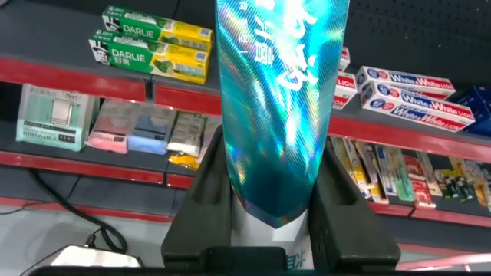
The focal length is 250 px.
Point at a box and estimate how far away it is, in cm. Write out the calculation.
Location: (156, 57)
Endpoints: (89, 44), (206, 68)
Span in pixels = sqrt((206 - 89)^2 + (68 - 44)^2) = 119 px
Actual span: about 19.0 cm
Depth = focal length * actual span / span in pixels = 250 * 19.0 / 119 = 39.9 cm
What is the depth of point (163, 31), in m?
0.447
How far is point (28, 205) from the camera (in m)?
1.095
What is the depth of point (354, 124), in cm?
48.4
